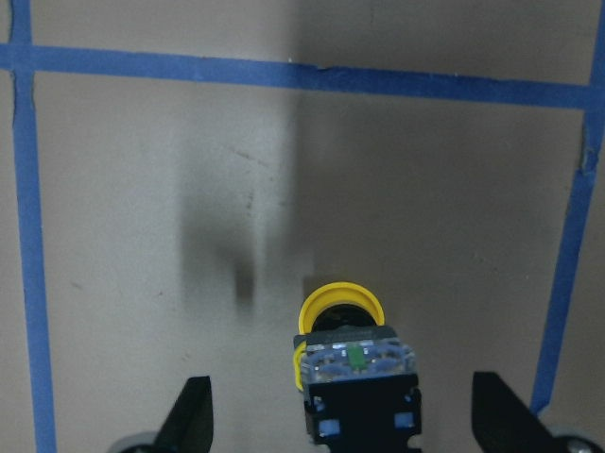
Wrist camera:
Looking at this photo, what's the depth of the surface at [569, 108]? It's 19.0 centimetres away.
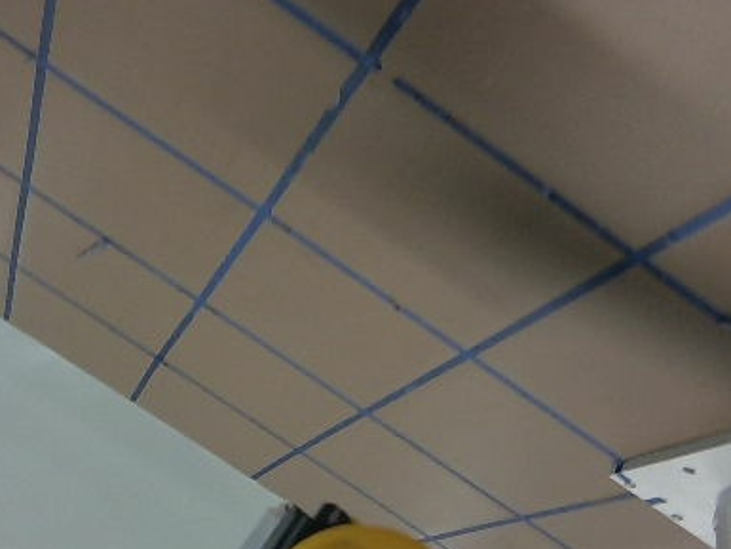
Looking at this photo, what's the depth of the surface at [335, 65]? It's 63.9 centimetres away.
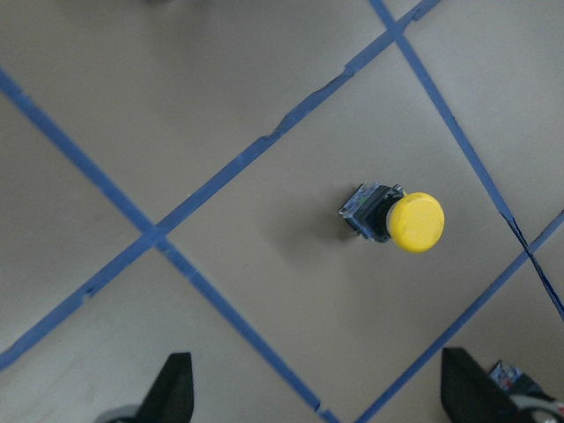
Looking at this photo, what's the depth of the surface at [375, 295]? It's 34.2 centimetres away.
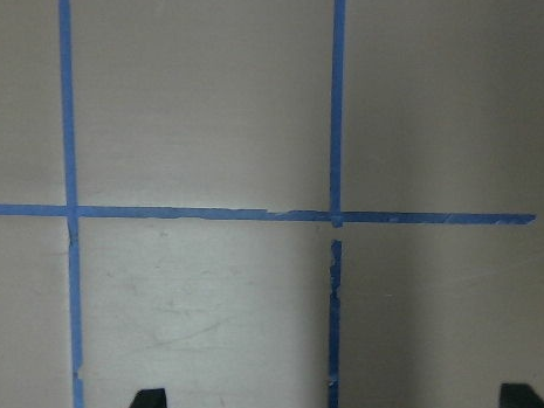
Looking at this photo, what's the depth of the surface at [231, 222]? It's 50.1 centimetres away.
